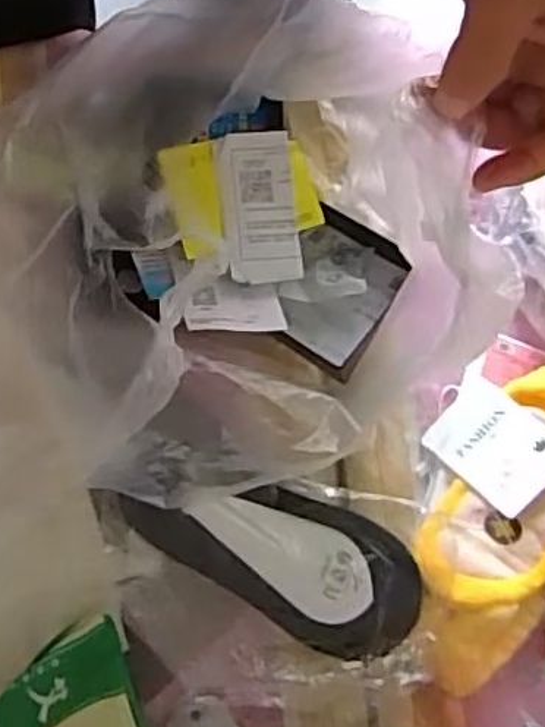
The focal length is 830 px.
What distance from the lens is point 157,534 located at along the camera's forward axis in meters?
0.514

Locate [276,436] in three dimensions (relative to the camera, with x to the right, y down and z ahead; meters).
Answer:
(0.000, 0.041, 0.498)

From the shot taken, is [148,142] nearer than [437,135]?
No

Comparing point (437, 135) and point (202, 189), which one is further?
point (202, 189)

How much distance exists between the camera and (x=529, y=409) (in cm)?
60.1

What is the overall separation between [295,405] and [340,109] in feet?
0.677

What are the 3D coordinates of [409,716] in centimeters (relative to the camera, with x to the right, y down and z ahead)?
(8.7, 23.1, 58.5)

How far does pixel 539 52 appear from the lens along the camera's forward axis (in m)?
0.329

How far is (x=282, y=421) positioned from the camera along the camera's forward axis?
499 millimetres

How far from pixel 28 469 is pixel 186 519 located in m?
0.104

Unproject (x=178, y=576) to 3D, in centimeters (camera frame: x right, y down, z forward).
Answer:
(-6.1, 13.1, 52.3)

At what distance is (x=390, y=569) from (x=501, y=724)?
125 millimetres

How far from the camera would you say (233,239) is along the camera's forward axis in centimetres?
56.0

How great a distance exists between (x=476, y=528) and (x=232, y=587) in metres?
0.175

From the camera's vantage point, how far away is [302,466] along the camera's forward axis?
492 millimetres

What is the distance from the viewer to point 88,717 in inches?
19.69

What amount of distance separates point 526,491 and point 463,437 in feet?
0.184

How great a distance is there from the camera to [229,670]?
1.763 feet

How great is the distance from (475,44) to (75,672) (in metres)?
0.394

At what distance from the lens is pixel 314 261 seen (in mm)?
603
